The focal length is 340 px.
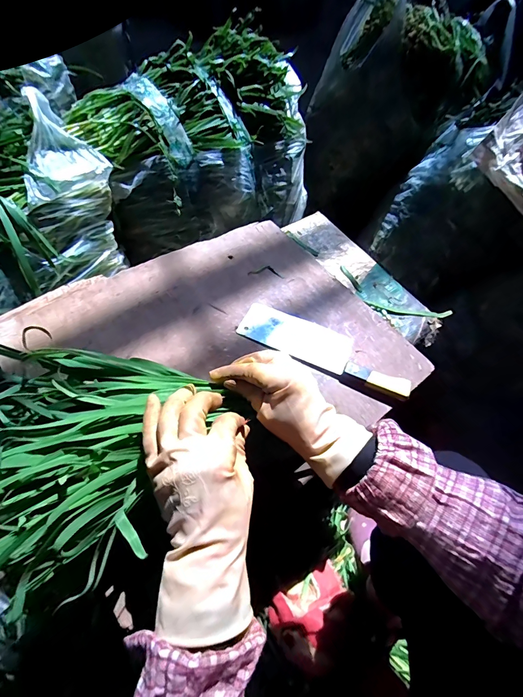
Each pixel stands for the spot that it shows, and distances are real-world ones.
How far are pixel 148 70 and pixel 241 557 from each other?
90.0 centimetres

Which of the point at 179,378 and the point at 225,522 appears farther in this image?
the point at 179,378

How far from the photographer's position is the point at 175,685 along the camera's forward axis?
208 mm

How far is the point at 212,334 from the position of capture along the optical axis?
1.772 ft

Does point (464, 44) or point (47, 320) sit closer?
point (47, 320)

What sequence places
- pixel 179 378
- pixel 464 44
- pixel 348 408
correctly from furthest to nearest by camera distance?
1. pixel 464 44
2. pixel 348 408
3. pixel 179 378

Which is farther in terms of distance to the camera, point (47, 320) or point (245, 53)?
point (245, 53)

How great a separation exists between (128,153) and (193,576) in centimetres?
71.5

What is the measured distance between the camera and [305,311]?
568mm

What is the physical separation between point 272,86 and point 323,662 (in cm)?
108.2

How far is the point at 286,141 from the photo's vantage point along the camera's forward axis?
80.2 cm

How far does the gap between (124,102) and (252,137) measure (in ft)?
0.86

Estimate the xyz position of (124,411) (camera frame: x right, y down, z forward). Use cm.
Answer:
(-14.1, 6.5, 35.1)

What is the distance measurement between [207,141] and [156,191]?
150 millimetres

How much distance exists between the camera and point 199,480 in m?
0.27

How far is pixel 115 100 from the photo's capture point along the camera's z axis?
0.66 meters

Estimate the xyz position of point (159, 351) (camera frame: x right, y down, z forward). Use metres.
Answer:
(-0.155, 0.005, 0.517)

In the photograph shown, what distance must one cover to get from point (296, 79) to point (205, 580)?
99.2cm

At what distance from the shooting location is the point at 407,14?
77.5cm

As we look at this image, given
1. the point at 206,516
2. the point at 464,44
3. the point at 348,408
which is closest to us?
the point at 206,516

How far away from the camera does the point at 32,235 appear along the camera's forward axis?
556mm

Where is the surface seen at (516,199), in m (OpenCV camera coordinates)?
(0.444, -0.259, 0.593)

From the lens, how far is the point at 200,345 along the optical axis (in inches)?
20.70
